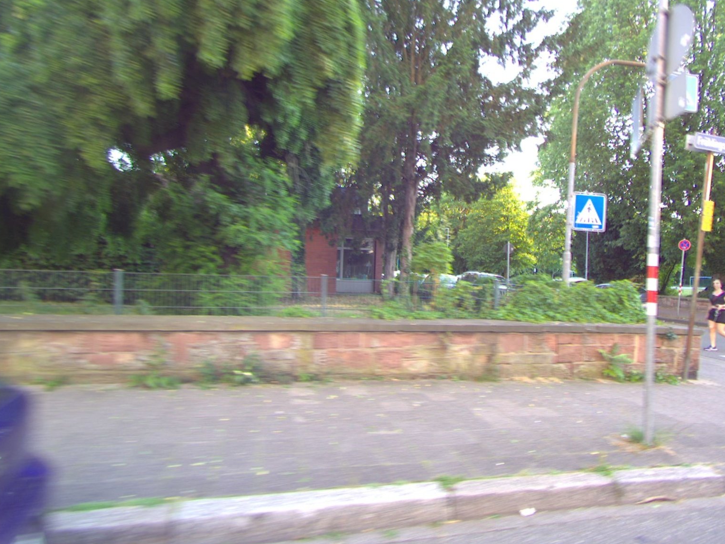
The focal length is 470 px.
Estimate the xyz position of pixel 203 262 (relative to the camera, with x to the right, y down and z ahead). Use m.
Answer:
(-2.28, -0.13, 6.73)

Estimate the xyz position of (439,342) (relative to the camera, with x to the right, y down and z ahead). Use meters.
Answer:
(0.98, 0.87, 5.93)

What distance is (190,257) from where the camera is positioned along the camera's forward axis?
6.88 metres

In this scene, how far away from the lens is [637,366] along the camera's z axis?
637cm

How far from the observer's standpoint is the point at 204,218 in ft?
22.5

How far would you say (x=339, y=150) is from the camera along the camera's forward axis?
15.7 ft

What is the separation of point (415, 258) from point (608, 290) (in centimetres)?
307

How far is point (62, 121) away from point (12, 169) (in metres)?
0.71

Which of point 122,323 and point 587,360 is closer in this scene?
point 122,323

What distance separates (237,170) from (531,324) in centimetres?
485

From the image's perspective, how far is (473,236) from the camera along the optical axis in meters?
49.6

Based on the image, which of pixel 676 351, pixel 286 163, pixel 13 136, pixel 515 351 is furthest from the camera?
pixel 286 163

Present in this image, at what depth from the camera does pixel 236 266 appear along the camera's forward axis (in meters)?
7.15

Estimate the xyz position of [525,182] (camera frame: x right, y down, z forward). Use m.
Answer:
(15.22, -8.02, 43.40)

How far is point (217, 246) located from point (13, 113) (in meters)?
2.94

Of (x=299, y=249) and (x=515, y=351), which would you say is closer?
(x=515, y=351)

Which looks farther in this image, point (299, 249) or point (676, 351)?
point (299, 249)

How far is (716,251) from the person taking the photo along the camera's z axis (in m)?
25.0

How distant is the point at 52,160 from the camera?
5114 mm

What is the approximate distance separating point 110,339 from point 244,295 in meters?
2.15

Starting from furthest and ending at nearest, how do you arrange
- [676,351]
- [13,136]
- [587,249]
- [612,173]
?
[587,249] → [612,173] → [676,351] → [13,136]

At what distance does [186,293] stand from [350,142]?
367cm

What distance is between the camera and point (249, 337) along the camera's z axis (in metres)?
5.42
